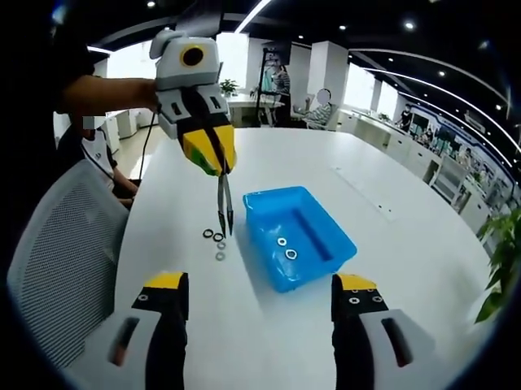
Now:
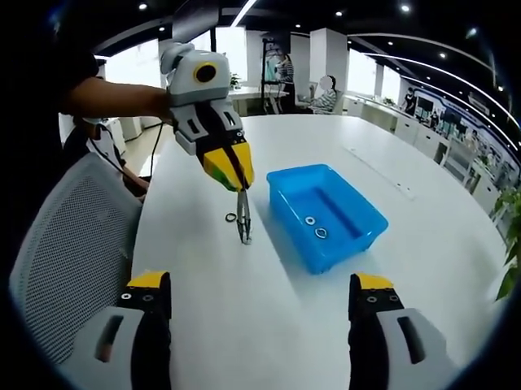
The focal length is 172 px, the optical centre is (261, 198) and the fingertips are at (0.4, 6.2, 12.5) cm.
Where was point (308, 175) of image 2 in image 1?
[286, 197]
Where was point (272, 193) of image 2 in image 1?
[248, 214]
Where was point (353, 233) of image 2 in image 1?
[323, 256]
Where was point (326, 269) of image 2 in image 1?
[292, 289]
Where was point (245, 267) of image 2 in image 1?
[217, 282]
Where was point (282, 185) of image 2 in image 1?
[258, 207]
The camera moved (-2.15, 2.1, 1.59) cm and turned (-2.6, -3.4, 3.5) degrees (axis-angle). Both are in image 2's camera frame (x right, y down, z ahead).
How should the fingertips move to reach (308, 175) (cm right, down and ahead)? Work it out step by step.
Match in image 1: (286, 197)
Lens distortion: too large to triangulate
Estimated depth ≈ 30.2 cm
Right of the camera ≈ 8.6 cm
Down from the camera ≈ -4.3 cm
From the fingertips = (right, down, depth) − fingertips = (8.6, -4.3, 30.2) − (0.4, 6.2, 12.5) = (8.2, -10.5, 17.7) cm
Would the fingertips close on that exact spot? no
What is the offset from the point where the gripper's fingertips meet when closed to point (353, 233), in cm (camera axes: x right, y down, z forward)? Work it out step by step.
Match in image 1: (323, 256)
Lens distortion: too large to triangulate
Estimated depth ≈ 23.8 cm
Right of the camera ≈ 14.4 cm
Down from the camera ≈ 5.5 cm
From the fingertips = (right, down, depth) − fingertips = (14.4, 5.5, 23.8) − (0.4, 6.2, 12.5) = (14.0, -0.7, 11.3) cm
Would the fingertips close on that exact spot? no
